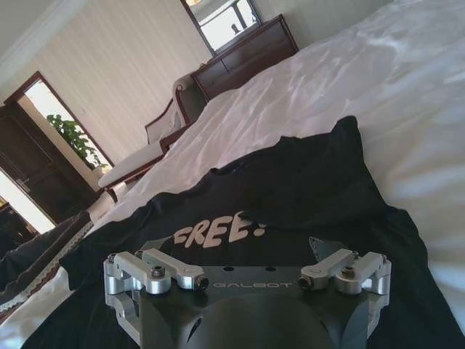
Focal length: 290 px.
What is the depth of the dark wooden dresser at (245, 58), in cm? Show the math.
Real size ~ 111.4 cm
Endpoints: (199, 86), (290, 32)
Apparent size = sqrt((290 - 199)**2 + (86 - 32)**2) = 106 px
Depth = focal length * real size / apparent size = 290 * 111.4 / 106 = 304.8 cm
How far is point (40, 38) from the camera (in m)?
3.75
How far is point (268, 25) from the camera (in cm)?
280.6
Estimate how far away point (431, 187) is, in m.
0.27
